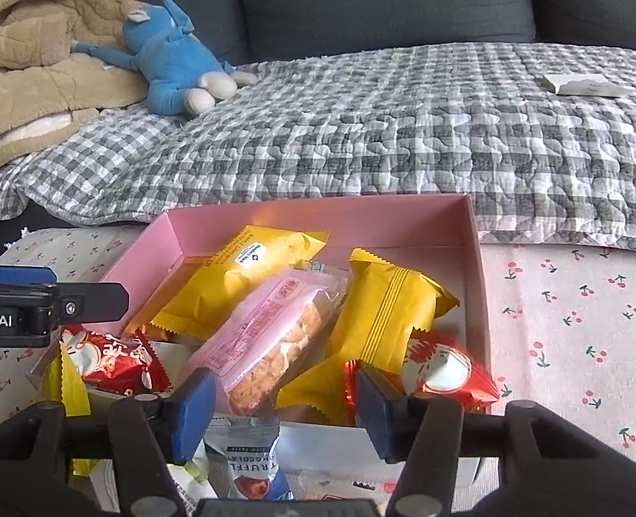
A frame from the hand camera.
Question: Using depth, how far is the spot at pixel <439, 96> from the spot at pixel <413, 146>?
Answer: Approximately 10.0 centimetres.

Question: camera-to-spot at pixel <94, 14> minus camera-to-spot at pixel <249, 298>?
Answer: Around 59.5 centimetres, I think.

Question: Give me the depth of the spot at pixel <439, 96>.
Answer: Roughly 41.9 centimetres.

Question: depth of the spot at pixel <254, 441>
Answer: 17.2 centimetres.

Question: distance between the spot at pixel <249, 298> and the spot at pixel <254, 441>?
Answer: It's about 8.9 centimetres.

